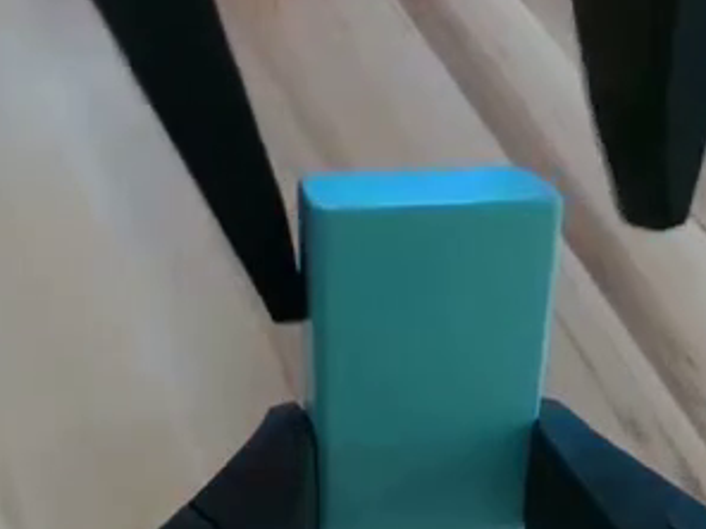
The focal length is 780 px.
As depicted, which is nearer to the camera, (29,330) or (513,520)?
(513,520)

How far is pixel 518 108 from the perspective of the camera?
0.281 meters

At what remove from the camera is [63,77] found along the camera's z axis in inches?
10.79

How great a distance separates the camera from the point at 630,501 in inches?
2.92

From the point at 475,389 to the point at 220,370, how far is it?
0.444ft

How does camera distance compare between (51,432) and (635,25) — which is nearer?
(635,25)

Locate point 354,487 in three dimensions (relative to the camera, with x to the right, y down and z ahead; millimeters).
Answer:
(0, 30, 102)

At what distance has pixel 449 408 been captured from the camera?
0.100 m

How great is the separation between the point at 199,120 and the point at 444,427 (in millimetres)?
49

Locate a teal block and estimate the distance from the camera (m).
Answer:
[423,363], 0.097 m

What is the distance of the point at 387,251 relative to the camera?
0.300ft

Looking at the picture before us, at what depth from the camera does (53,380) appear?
217mm

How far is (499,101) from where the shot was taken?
11.11 inches

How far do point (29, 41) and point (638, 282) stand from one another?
0.746ft

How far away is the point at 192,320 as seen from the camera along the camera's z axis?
23.0 cm

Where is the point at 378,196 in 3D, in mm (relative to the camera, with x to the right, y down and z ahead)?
(3, -8, 92)

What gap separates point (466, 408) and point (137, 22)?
61mm

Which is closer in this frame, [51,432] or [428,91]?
[51,432]
